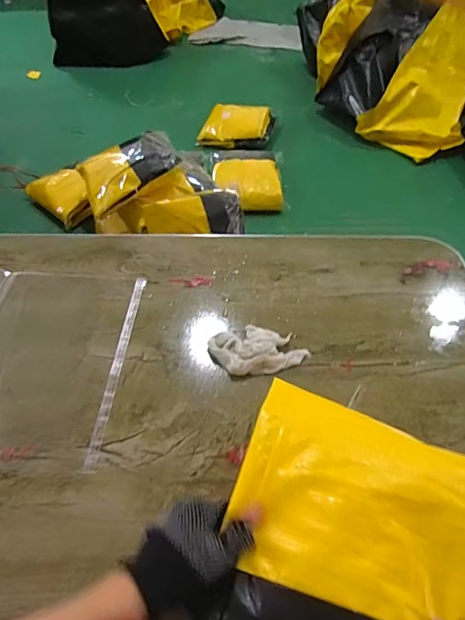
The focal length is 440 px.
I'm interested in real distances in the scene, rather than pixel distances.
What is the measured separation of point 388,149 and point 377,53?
37.0 cm

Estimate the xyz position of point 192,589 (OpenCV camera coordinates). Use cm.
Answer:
(-3.2, 22.4, 35.7)

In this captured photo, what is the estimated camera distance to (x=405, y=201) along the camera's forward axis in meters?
1.61

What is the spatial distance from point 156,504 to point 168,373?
6.27 inches

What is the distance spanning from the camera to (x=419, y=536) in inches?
14.68

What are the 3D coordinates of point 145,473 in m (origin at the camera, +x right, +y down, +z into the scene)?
(-0.095, 0.179, 0.487)

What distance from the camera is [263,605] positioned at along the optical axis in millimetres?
352

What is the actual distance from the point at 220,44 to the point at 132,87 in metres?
0.67

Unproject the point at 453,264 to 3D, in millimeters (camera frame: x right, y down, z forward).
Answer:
(351, -72, 706)

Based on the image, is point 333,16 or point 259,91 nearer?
point 333,16

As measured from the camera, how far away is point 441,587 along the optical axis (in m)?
0.36

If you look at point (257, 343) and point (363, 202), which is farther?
point (363, 202)

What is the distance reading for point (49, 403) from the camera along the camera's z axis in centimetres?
54.7

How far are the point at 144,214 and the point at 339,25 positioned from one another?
4.507ft

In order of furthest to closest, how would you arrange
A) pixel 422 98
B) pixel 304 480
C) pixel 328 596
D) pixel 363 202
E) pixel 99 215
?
pixel 422 98 → pixel 363 202 → pixel 99 215 → pixel 304 480 → pixel 328 596

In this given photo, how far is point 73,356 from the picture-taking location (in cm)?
59.1

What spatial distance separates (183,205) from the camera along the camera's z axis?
1.22 m

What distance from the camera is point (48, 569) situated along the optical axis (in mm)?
429

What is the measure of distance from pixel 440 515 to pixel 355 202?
1353mm

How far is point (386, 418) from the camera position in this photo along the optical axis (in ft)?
1.74

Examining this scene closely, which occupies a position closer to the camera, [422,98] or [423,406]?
[423,406]

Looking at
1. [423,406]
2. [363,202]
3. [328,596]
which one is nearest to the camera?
[328,596]

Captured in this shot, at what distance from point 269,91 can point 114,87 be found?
741 mm
